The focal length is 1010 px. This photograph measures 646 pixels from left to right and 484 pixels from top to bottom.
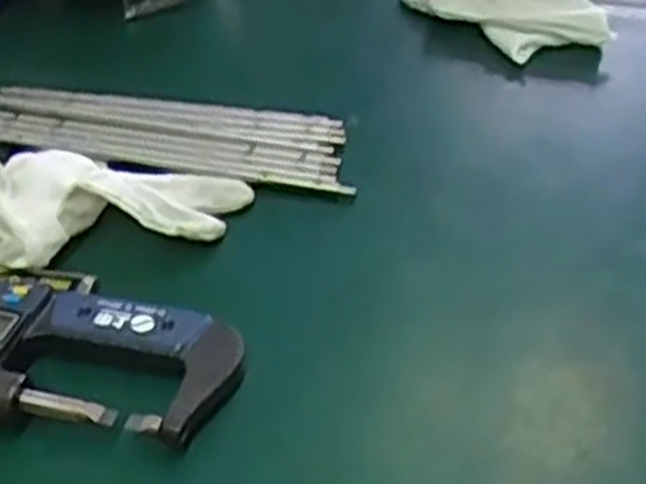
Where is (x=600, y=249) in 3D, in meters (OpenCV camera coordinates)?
(0.102, 0.003, 0.372)

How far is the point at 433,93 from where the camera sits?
1.451 feet

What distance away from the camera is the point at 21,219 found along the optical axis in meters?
0.360

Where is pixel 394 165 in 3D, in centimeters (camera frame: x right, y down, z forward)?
(2.9, -3.1, 40.7)

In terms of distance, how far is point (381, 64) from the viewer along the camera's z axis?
46.9 centimetres

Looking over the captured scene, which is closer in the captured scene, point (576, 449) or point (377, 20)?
point (576, 449)

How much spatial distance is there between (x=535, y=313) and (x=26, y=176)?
0.643 ft

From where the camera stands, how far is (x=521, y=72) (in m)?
0.454

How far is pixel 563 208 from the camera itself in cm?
38.6

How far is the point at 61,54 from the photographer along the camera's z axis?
50.2 cm

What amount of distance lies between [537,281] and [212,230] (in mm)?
120

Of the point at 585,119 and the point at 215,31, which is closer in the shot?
the point at 585,119

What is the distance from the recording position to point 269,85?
50.5 cm

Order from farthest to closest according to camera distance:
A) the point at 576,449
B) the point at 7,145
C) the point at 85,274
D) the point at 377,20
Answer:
1. the point at 377,20
2. the point at 7,145
3. the point at 85,274
4. the point at 576,449

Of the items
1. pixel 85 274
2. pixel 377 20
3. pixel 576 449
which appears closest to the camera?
pixel 576 449

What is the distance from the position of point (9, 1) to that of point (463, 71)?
237mm

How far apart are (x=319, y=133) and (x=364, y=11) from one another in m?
0.122

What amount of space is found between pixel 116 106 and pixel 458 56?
156 mm

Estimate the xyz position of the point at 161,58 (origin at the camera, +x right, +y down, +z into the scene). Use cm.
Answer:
(-8.2, -9.3, 50.8)

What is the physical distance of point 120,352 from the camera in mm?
329

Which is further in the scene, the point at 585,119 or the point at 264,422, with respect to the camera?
the point at 585,119

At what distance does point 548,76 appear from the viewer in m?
0.458
